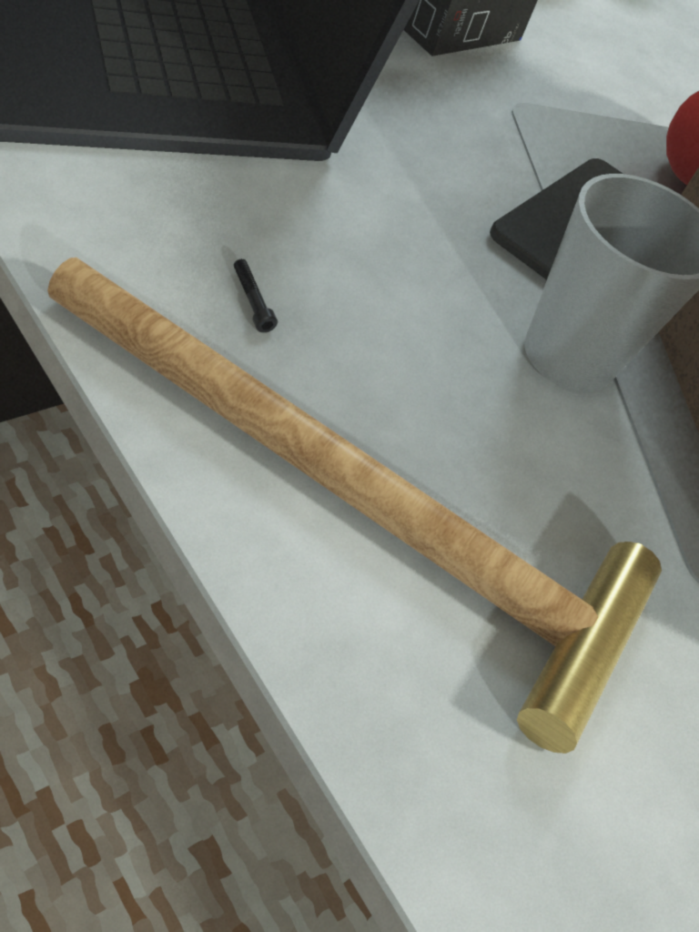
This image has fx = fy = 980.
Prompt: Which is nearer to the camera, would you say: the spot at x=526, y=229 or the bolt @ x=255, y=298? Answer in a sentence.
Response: In this photo, of the spot at x=526, y=229 and the bolt @ x=255, y=298, the one closer to the camera is the bolt @ x=255, y=298.

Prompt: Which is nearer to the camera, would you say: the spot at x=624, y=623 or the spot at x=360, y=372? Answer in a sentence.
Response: In this photo, of the spot at x=624, y=623 and the spot at x=360, y=372, the one closer to the camera is the spot at x=624, y=623.

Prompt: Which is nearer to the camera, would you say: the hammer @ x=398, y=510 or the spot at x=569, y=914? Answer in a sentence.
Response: In this photo, of the hammer @ x=398, y=510 and the spot at x=569, y=914, the one closer to the camera is the spot at x=569, y=914.

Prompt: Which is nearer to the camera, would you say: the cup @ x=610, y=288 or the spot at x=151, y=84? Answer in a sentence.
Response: In this photo, of the cup @ x=610, y=288 and the spot at x=151, y=84, the one closer to the camera is the cup @ x=610, y=288.

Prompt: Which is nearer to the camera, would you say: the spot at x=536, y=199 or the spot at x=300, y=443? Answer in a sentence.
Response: In this photo, of the spot at x=536, y=199 and the spot at x=300, y=443, the one closer to the camera is the spot at x=300, y=443.

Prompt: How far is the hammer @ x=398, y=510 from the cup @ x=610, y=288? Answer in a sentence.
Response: The straight-line distance between the hammer @ x=398, y=510 and the cup @ x=610, y=288 is 16.1 cm.

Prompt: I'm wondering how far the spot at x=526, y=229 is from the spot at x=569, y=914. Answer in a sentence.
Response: As the crow flies, the spot at x=569, y=914 to the spot at x=526, y=229 is 41.2 cm.

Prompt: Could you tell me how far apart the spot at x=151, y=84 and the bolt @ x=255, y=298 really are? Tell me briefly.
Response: Straight-line distance, the spot at x=151, y=84 to the bolt @ x=255, y=298: 18.8 cm.

